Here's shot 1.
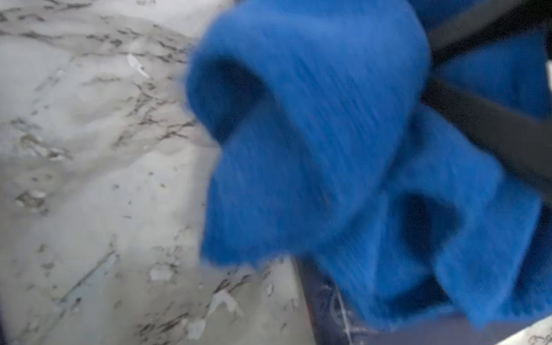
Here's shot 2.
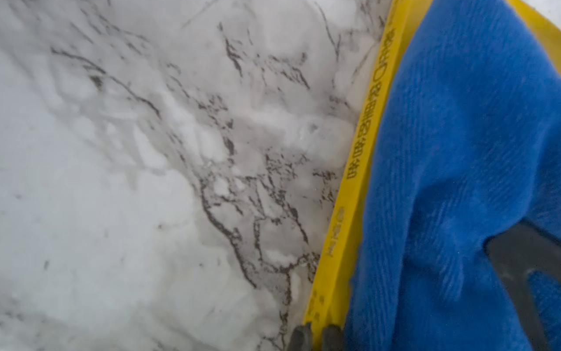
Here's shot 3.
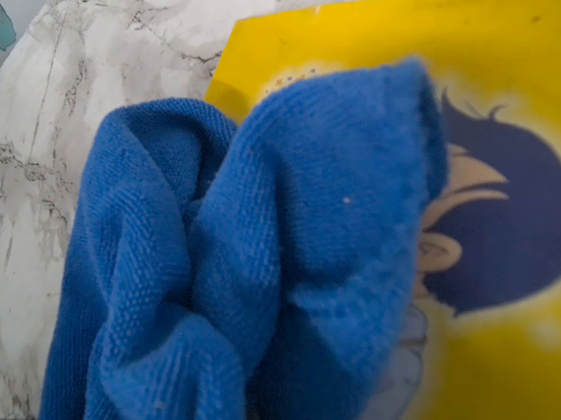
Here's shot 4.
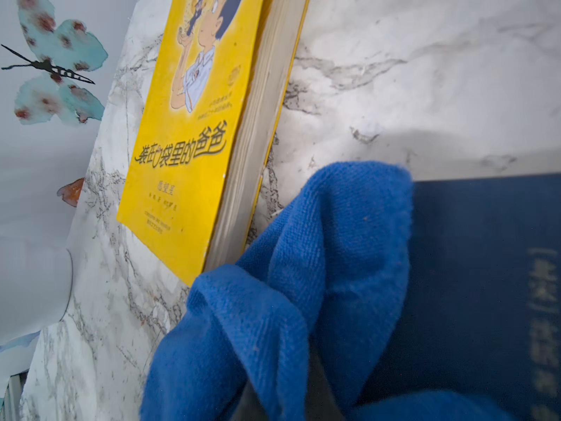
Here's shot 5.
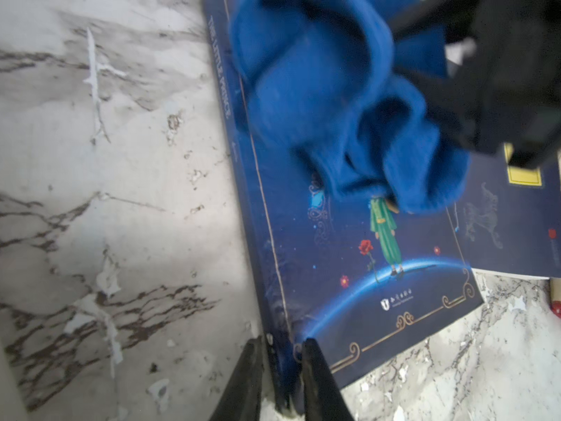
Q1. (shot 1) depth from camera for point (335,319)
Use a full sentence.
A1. Along the camera's viewing axis, point (335,319) is 3.9 inches out.

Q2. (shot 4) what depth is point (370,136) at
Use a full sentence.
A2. The depth of point (370,136) is 4.2 inches.

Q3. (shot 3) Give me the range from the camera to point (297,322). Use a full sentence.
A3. Point (297,322) appears at a camera distance of 3.5 inches.

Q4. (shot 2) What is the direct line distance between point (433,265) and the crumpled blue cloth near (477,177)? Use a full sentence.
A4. The distance of point (433,265) from the crumpled blue cloth near (477,177) is about 1.1 inches.

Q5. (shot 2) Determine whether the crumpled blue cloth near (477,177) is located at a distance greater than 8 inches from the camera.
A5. no

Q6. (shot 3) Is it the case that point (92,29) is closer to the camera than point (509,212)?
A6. no

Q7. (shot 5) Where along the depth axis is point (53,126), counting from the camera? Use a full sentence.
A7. Point (53,126) sits 3.2 inches from the camera.

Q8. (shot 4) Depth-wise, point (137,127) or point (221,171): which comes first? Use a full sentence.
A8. Of point (137,127) and point (221,171), nearest the camera position is point (221,171).

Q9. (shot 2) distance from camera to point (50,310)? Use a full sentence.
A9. From where the picture was taken, point (50,310) is about 3.4 inches away.

